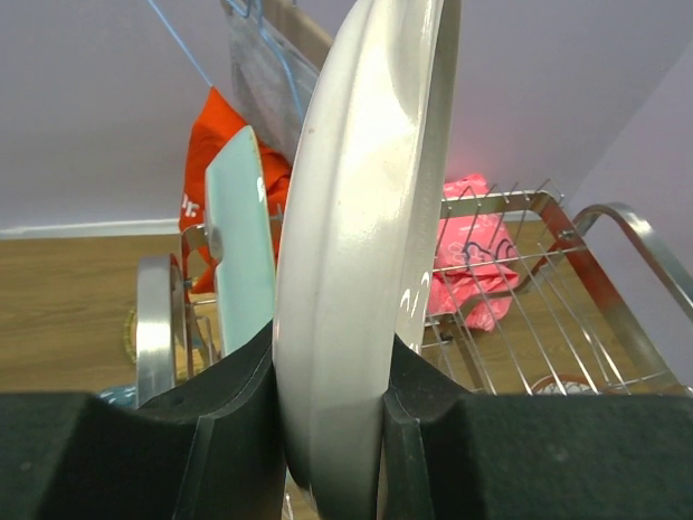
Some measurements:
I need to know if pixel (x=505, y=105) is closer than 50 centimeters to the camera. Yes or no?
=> No.
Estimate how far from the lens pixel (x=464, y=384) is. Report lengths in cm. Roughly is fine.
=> 70 centimeters.
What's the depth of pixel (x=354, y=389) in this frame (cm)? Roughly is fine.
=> 8 centimeters.
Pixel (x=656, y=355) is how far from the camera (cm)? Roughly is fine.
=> 36 centimeters.
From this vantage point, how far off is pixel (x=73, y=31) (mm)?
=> 552 millimeters.
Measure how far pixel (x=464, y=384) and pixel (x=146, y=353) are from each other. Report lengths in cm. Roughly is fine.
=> 57 centimeters.
